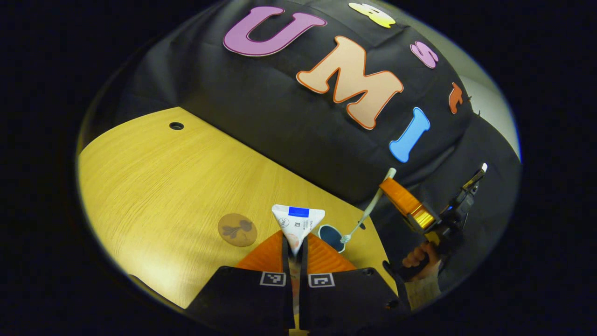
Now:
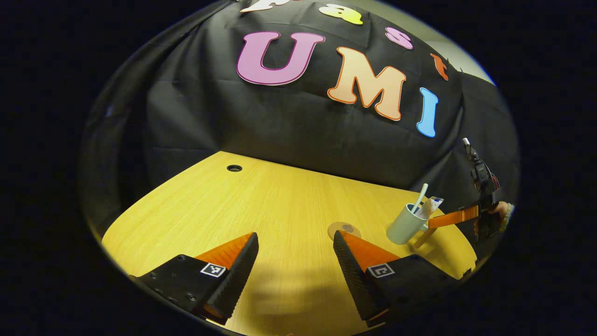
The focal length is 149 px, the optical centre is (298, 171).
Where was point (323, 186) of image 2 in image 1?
[250, 171]
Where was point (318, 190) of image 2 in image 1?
[241, 172]
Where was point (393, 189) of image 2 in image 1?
[336, 198]
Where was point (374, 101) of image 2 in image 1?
[348, 100]
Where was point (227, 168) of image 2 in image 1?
[170, 124]
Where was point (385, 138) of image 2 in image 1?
[345, 142]
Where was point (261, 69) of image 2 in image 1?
[244, 39]
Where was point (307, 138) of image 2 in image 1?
[258, 116]
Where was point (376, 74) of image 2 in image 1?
[366, 73]
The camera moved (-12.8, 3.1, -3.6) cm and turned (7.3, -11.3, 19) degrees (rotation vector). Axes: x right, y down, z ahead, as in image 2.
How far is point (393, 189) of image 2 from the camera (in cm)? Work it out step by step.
Same point in image 1: (336, 198)
Lens distortion: too large to triangulate
Estimated depth ~ 64.6 cm
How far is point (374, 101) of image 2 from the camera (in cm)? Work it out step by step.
Same point in image 1: (348, 100)
Lens distortion: too large to triangulate
Estimated depth ~ 47.9 cm
